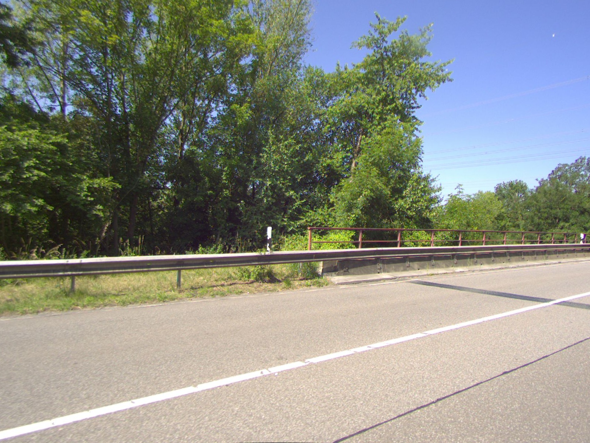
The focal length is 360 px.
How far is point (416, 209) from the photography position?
53.5ft

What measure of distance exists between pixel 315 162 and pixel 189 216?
7350 mm

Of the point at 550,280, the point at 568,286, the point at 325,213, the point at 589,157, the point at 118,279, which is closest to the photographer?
the point at 118,279

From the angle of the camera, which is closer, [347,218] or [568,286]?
[568,286]

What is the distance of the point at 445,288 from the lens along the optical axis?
8.99 m

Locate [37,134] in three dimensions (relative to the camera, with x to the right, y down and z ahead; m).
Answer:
(-7.73, -2.49, 10.60)

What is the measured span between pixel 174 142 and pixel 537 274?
20.0 meters

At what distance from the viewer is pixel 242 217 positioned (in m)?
17.7

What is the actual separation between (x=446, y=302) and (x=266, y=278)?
4.06 metres

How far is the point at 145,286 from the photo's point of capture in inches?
302

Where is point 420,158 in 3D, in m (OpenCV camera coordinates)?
(5.99, -2.88, 17.64)

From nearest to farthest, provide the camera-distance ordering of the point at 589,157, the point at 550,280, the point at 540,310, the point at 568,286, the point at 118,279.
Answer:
the point at 540,310 → the point at 118,279 → the point at 568,286 → the point at 550,280 → the point at 589,157

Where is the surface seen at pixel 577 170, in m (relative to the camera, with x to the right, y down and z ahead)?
(40.87, -7.15, 54.38)

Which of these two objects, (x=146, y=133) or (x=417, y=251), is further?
(x=146, y=133)

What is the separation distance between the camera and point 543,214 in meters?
59.9

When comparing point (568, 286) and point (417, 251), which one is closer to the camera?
point (568, 286)

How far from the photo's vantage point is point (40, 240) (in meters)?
12.7

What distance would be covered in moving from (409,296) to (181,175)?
14.2 meters

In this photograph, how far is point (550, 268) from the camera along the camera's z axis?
13.6 metres

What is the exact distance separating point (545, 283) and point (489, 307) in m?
4.19

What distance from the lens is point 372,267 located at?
10945mm

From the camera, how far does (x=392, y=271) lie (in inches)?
437

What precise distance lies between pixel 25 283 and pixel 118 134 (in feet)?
34.4
